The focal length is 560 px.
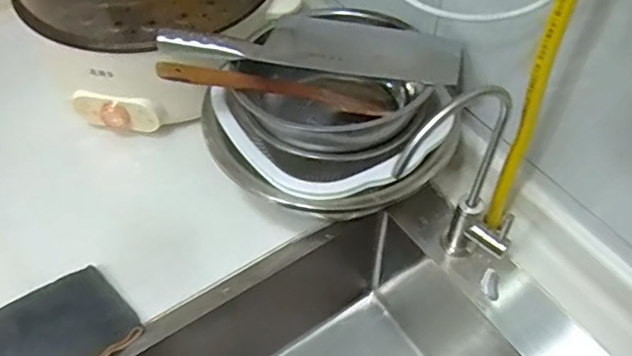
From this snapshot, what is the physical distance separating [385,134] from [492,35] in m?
0.171

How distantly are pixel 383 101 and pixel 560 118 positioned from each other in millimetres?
195

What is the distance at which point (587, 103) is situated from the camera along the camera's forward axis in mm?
532

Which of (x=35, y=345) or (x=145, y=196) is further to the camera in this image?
(x=145, y=196)

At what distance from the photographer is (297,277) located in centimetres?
77.2

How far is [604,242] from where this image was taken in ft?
1.952

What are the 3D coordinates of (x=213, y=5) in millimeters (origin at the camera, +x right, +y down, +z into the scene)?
(-126, -212, 690)

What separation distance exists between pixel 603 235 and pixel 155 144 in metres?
0.569

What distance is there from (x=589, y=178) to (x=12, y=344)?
622mm

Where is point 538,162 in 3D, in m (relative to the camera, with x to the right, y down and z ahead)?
(0.245, -0.018, 0.617)

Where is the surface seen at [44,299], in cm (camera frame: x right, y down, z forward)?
(-29.2, 13.1, 60.3)

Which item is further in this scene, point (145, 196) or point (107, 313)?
point (145, 196)

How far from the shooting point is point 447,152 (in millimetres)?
613

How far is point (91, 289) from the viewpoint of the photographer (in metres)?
0.609

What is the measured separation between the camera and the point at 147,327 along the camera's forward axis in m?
0.595

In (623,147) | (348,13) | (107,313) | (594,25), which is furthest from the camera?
(348,13)

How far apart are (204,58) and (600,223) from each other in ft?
1.529

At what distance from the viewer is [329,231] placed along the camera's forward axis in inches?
26.32

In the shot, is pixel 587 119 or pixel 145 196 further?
pixel 145 196

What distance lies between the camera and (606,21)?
472 millimetres

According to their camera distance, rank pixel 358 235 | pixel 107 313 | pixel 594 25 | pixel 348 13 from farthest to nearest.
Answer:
1. pixel 358 235
2. pixel 348 13
3. pixel 107 313
4. pixel 594 25

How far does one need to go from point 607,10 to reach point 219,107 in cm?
39.5

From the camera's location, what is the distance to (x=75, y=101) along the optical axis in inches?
28.41
